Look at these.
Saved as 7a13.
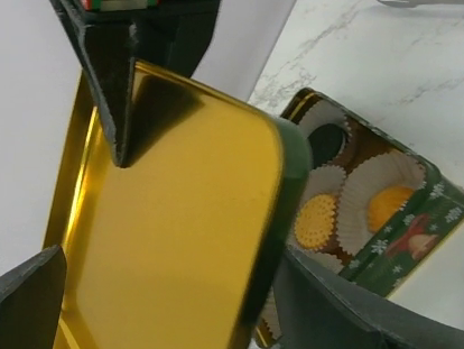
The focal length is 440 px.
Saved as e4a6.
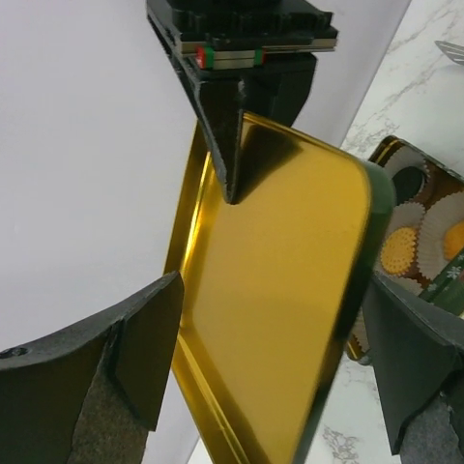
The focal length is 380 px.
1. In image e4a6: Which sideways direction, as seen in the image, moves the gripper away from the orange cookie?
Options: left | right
left
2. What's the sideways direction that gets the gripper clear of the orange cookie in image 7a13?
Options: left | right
left
